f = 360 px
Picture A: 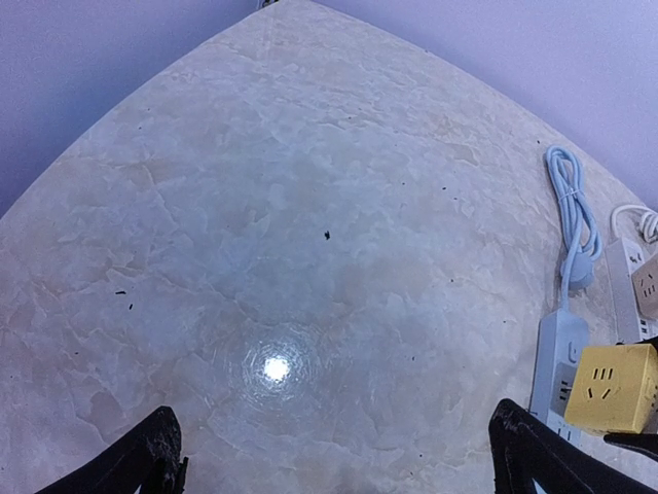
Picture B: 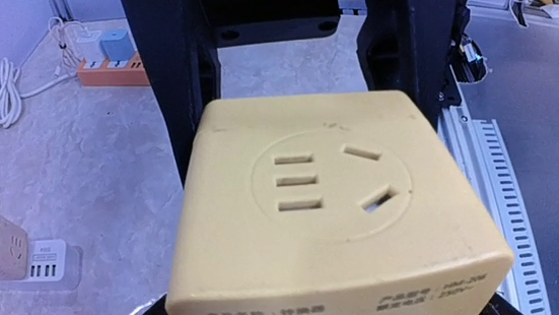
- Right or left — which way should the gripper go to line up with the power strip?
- Left
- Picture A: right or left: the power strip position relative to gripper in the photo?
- Right
